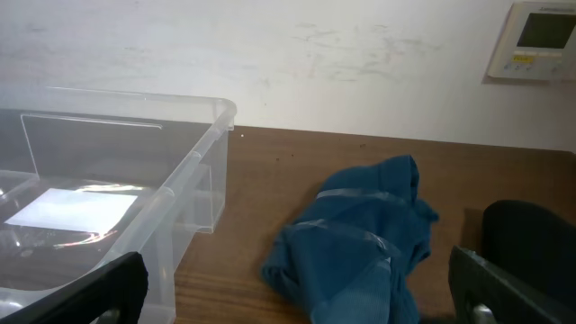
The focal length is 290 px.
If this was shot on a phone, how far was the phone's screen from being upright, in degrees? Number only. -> 30
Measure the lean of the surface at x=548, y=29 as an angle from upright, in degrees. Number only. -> 3
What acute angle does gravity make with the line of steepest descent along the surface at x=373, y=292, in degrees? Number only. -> 71
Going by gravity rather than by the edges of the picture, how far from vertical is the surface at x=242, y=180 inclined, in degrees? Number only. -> 90
